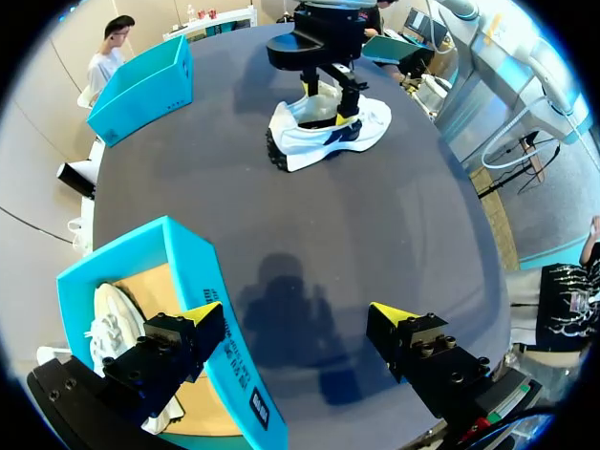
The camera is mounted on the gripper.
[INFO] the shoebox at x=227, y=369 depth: 17.0 centimeters
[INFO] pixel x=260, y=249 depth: 31.8 centimeters
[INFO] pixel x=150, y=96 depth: 32.6 centimeters
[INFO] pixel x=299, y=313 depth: 29.2 centimeters
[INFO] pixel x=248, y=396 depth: 17.5 centimeters
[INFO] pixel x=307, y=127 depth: 34.9 centimeters
